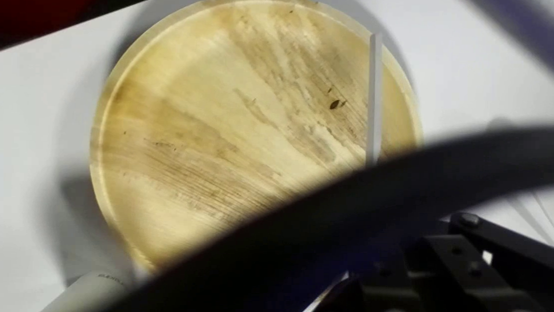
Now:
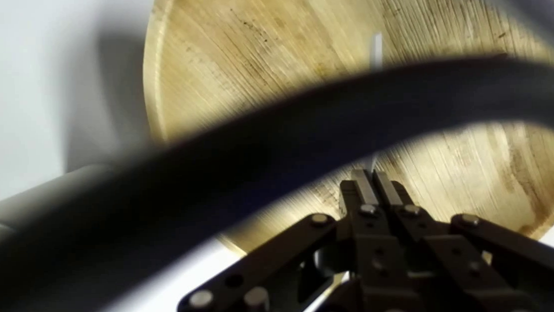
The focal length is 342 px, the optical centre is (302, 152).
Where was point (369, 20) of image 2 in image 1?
[239, 112]
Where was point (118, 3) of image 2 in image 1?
[67, 159]
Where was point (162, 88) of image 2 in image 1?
[115, 206]
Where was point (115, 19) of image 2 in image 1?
[68, 170]
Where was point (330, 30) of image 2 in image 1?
[215, 127]
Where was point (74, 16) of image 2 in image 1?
[39, 178]
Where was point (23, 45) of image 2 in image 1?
[10, 210]
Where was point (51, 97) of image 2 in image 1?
[40, 237]
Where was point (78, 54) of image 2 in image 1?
[50, 201]
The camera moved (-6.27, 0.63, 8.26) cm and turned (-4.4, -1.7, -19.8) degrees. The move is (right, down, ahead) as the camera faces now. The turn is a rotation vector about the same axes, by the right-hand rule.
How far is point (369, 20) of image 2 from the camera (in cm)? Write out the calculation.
Match in image 1: (239, 112)
Lens distortion: small
Without the rotation = (239, 112) rotated by (4.4, 1.7, 19.8) degrees = (270, 68)
Shift in x = 270 - 369 = -99 px
Pixels from centre = 270 - 302 = -32 px
Depth = (focal length · move right - pixels from centre · move ahead) / shift = (342 · (-6.27) - (-32) · 8.26) / (-99) = (-2144.34 - (-264.32)) / (-99) = -1880.02 / (-99) = 19.0 cm
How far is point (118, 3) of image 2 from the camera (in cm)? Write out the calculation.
Match in image 1: (67, 159)
Lens distortion: small
Without the rotation = (67, 159) rotated by (4.4, 1.7, 19.8) degrees = (95, 56)
Shift in y = 56 - 3 = 53 px
Pixels from centre = 56 - 152 = -96 px
Depth = (focal length · move down - pixels from centre · move ahead) / shift = (342 · 0.63 - (-96) · 8.26) / 53 = (215.46 - (-792.96)) / 53 = 1008.42 / 53 = 19.0 cm
